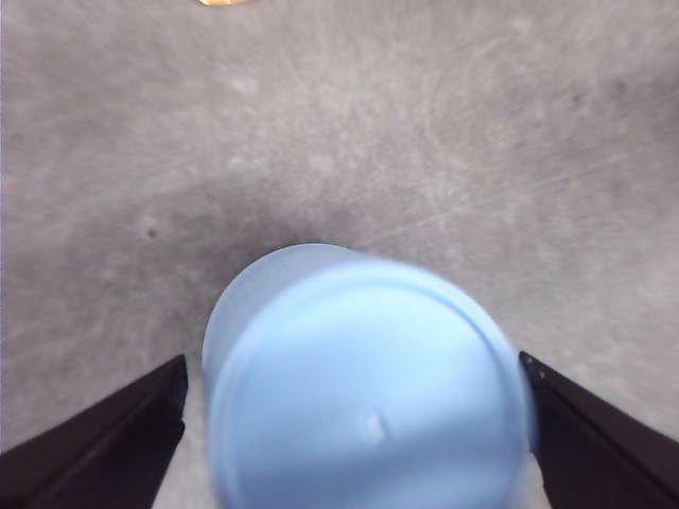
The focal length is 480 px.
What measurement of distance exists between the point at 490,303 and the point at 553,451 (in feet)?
0.346

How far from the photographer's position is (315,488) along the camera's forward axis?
8.3cm

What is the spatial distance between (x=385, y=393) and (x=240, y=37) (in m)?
0.167

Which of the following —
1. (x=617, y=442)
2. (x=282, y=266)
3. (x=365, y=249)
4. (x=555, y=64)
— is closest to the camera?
(x=617, y=442)

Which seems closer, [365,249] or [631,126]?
[365,249]

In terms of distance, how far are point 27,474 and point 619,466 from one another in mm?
95

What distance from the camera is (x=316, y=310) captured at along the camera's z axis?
8.5 cm

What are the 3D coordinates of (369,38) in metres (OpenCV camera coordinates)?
(0.007, -0.092, 0.207)

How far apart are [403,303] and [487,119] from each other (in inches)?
5.91

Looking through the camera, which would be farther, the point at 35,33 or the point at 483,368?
the point at 35,33

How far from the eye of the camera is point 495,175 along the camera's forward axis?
0.211 m

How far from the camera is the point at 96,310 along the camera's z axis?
17.9 cm

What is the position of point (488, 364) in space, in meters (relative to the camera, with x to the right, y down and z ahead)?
(0.026, 0.021, 0.092)

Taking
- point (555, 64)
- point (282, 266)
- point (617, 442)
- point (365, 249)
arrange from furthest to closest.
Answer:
point (555, 64)
point (365, 249)
point (282, 266)
point (617, 442)

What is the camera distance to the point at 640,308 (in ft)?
0.712

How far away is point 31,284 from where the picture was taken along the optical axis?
17.6 centimetres

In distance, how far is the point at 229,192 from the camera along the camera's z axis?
0.191m

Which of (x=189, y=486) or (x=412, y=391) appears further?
(x=189, y=486)

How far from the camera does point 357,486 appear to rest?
0.275ft

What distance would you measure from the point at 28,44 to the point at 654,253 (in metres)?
0.275

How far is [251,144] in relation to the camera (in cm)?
19.4

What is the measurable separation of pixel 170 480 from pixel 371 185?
0.449 ft

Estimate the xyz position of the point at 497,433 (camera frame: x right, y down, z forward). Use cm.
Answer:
(2.7, 3.4, 9.2)
